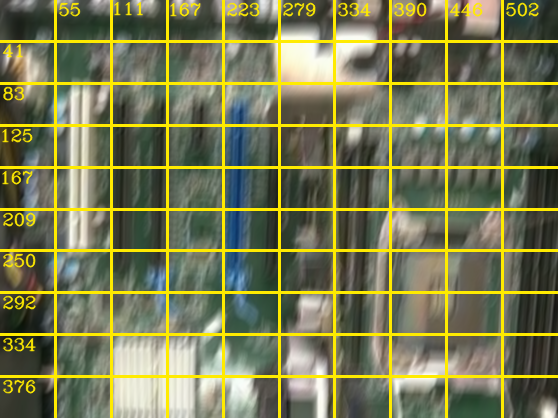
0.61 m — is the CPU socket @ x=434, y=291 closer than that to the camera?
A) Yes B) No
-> A)
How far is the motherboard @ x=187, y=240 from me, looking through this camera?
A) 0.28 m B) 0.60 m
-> A)
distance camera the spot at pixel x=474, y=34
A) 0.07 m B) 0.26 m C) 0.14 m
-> B)
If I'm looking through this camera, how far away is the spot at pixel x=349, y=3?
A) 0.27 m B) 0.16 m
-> A)
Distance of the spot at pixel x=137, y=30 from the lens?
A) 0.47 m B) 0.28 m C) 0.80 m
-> B)
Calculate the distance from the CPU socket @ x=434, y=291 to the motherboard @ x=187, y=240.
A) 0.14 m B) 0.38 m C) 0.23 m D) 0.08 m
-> A)
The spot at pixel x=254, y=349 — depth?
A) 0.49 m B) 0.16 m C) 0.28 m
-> C)
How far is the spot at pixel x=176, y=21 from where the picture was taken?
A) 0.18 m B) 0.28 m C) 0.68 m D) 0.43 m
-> B)
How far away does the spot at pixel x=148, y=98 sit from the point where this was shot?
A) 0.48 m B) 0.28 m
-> B)
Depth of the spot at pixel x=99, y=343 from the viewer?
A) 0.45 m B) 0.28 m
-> B)
